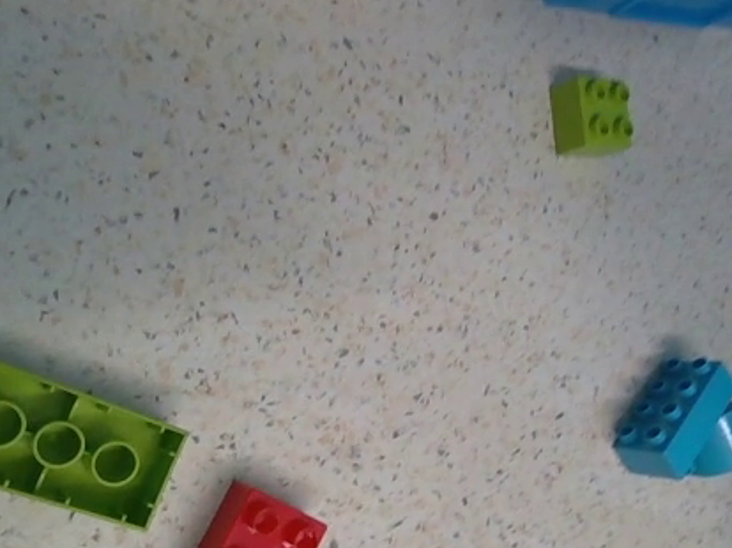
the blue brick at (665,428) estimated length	0.06 meters.
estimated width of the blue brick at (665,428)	0.04 meters.
